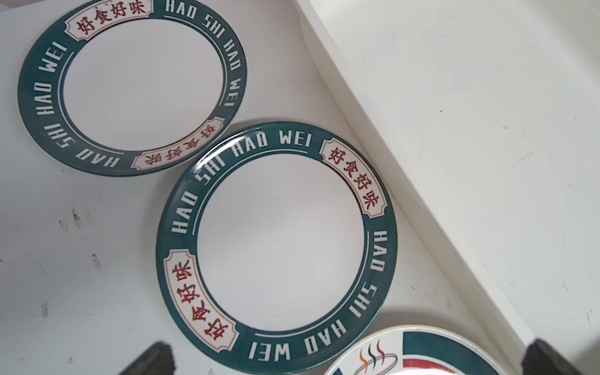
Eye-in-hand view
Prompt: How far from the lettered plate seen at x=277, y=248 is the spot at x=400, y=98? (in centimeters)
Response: 17.6

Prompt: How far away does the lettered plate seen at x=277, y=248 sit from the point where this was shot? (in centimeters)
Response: 29.5

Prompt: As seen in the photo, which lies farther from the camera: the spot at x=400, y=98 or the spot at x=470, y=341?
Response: spot at x=400, y=98

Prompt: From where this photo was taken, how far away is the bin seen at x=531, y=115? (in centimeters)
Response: 34.4

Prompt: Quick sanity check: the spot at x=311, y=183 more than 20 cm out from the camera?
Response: yes

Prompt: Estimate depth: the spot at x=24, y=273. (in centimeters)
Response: 29.2

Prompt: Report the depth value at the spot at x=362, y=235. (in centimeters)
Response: 29.9

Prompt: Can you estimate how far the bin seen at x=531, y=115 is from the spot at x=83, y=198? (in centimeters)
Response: 41.6

